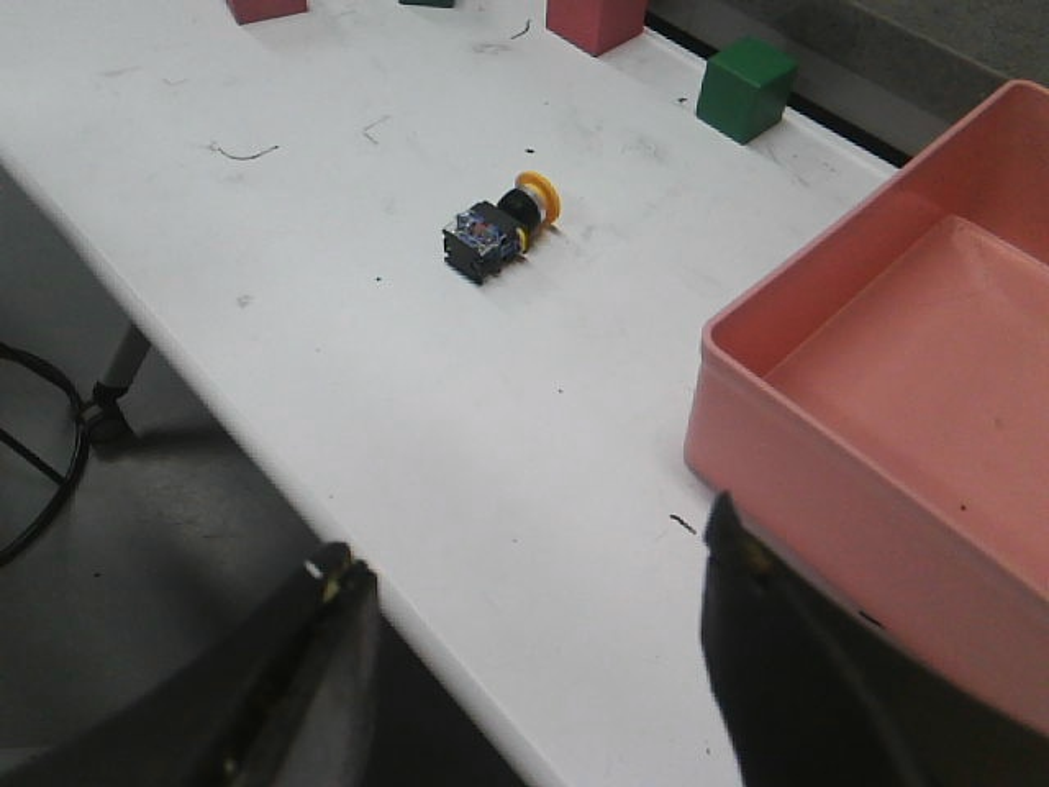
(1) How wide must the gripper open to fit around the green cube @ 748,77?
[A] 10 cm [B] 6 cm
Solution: [B] 6 cm
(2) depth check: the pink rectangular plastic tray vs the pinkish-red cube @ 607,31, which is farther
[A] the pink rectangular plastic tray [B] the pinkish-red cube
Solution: [B] the pinkish-red cube
